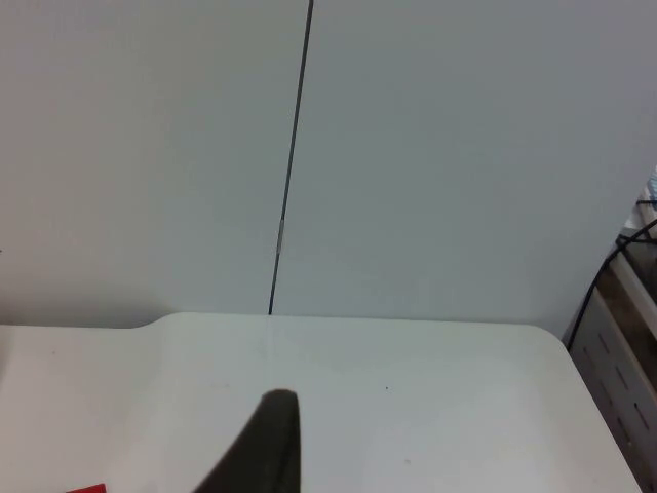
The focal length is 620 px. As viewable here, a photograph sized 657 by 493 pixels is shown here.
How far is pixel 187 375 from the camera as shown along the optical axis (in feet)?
2.202

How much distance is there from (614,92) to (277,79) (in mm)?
320

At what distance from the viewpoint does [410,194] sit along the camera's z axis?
65.8 cm

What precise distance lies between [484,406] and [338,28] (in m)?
0.430

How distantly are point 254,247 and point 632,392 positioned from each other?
0.716 m

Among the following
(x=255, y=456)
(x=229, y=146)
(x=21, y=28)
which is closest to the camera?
(x=255, y=456)

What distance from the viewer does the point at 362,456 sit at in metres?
0.623

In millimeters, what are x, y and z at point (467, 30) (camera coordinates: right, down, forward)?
(120, -201, 540)

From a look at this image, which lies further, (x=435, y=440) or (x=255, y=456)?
(x=435, y=440)

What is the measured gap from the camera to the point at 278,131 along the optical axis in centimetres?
58.8

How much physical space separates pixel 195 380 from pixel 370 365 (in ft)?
0.651

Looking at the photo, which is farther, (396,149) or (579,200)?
(579,200)

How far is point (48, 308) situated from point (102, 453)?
0.212m

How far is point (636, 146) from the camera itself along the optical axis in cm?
64.8

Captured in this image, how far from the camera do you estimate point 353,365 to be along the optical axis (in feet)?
2.365

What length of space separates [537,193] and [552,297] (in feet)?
0.595

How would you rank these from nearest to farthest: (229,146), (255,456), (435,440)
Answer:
(255,456) → (229,146) → (435,440)

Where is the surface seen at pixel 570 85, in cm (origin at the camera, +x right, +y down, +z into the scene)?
(22.7, -16.7, 58.9)

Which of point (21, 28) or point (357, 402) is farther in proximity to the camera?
point (357, 402)

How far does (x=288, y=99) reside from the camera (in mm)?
565

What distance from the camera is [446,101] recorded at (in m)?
0.585

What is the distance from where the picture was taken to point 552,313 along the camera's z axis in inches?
32.42

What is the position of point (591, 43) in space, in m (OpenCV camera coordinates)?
(0.235, -0.197, 0.562)
